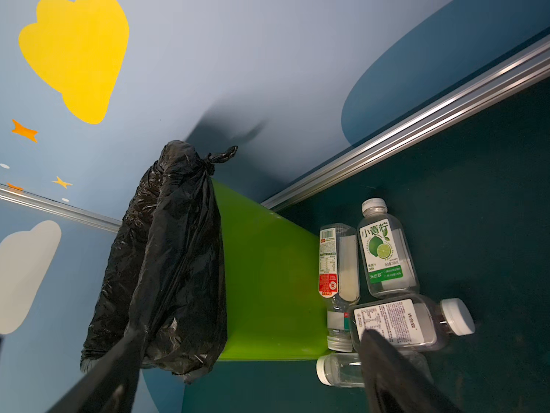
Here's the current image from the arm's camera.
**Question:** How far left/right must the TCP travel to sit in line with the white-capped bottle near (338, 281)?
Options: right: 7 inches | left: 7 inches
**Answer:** right: 7 inches

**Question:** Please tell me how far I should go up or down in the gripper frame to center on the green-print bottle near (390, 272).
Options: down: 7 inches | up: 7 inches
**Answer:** down: 7 inches

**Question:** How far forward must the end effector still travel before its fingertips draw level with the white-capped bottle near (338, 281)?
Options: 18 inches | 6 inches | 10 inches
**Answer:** 10 inches

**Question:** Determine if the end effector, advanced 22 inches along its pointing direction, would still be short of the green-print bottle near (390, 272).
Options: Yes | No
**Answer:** No

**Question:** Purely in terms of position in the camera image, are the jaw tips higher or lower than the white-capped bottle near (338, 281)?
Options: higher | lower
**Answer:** lower

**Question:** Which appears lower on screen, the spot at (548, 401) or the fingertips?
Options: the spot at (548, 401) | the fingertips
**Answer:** the spot at (548, 401)

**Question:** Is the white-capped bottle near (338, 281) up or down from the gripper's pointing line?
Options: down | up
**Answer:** down

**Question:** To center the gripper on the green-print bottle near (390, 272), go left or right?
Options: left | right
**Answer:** right

